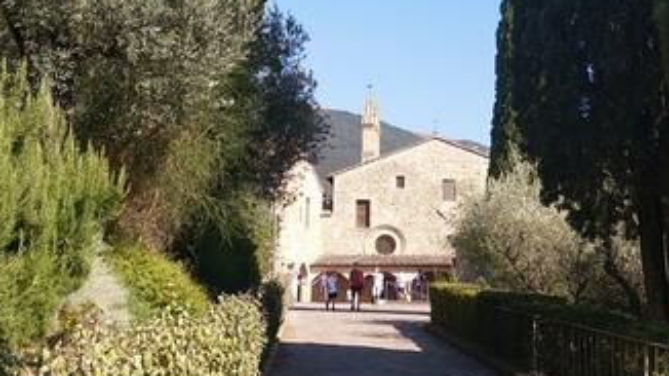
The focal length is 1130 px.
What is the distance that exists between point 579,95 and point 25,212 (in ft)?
31.7

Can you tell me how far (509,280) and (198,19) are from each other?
1967cm

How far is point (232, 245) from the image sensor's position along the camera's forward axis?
19.4m

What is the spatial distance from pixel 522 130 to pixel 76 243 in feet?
32.6

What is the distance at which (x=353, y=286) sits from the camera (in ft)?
161

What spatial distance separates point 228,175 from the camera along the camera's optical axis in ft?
57.0

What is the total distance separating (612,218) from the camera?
1670cm

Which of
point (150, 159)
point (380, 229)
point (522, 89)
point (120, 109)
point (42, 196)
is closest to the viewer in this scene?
point (42, 196)

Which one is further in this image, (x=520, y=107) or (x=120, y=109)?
(x=520, y=107)

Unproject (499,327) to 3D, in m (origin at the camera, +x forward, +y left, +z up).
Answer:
(21.13, -3.12, -2.64)

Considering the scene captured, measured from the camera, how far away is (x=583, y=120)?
15709 millimetres

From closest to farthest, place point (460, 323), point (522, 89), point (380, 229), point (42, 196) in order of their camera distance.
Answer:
point (42, 196), point (522, 89), point (460, 323), point (380, 229)

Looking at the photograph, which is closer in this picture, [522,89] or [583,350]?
[583,350]

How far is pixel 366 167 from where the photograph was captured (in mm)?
68730

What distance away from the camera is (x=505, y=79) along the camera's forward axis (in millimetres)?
32638

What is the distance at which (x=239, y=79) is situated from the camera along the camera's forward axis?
15444mm

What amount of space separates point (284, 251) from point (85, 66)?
47.0m

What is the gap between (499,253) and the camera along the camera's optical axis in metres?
29.2

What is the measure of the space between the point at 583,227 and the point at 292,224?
44242mm

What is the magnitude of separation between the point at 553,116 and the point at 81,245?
8695 millimetres

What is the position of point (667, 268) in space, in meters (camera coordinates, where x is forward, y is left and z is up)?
(16.74, -5.03, -1.21)

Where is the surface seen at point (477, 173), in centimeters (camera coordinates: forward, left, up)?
(6779, -862, 87)

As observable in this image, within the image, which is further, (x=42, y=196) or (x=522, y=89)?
(x=522, y=89)
